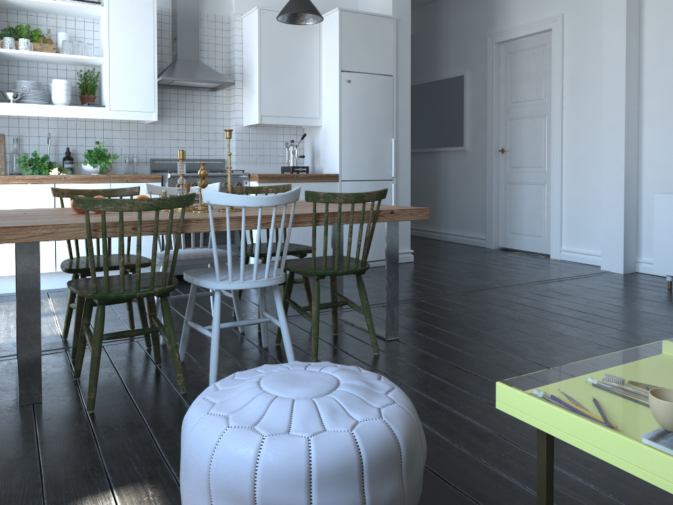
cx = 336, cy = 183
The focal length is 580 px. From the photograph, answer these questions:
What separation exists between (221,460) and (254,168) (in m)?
4.43

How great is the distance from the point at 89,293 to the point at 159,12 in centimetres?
365

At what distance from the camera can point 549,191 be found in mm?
6049

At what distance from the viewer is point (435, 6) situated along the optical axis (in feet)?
24.7

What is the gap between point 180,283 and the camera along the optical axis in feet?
15.4

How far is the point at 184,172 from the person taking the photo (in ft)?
9.57

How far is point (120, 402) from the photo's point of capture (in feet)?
7.53

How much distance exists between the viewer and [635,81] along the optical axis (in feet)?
16.7

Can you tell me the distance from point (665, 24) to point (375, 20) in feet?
8.14

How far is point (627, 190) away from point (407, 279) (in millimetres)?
2107

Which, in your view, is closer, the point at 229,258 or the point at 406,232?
the point at 229,258

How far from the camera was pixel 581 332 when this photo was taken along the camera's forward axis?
10.7 feet

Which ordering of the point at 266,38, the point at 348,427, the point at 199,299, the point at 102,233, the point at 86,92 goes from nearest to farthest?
the point at 348,427
the point at 102,233
the point at 199,299
the point at 86,92
the point at 266,38

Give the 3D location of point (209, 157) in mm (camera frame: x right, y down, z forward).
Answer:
(-1204, -247, 5506)

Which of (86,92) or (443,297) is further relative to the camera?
(86,92)

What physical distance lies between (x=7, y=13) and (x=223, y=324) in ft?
11.6

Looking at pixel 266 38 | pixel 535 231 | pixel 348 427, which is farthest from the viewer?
pixel 535 231

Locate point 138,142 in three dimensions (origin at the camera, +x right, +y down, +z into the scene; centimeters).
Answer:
(-177, -37, 518)

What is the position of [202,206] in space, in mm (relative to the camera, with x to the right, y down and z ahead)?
(-700, 119, 3031)

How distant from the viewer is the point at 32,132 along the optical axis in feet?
15.6

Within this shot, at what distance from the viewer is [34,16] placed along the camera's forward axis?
4.75 m

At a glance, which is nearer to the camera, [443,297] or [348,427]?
[348,427]

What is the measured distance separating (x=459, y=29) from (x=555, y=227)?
2.74 metres
